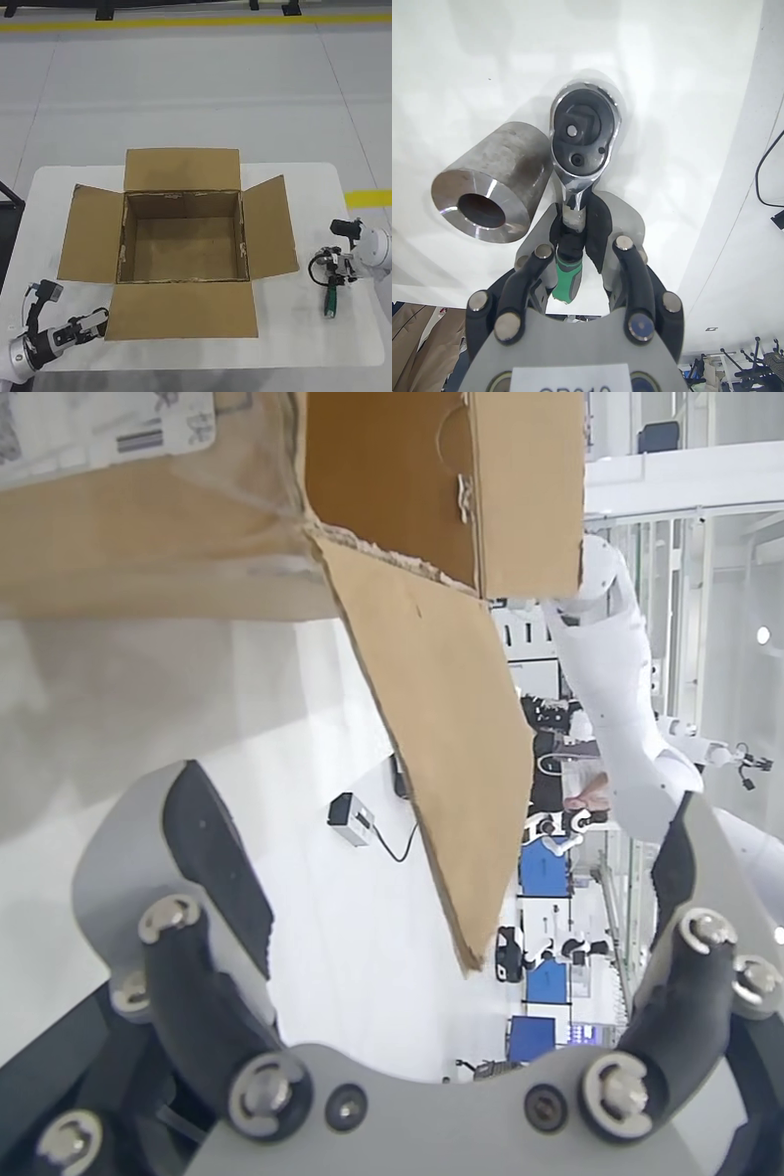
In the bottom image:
the surface at (160, 402) depth:
11 centimetres
the surface at (75, 778) depth:
23 centimetres
the surface at (708, 670) depth:
584 centimetres
the surface at (126, 673) depth:
26 centimetres
the surface at (15, 1032) depth:
21 centimetres
the surface at (134, 1012) depth:
8 centimetres
the surface at (615, 506) depth value:
481 centimetres
distance the surface at (615, 506) to the surface at (75, 778):
607 centimetres
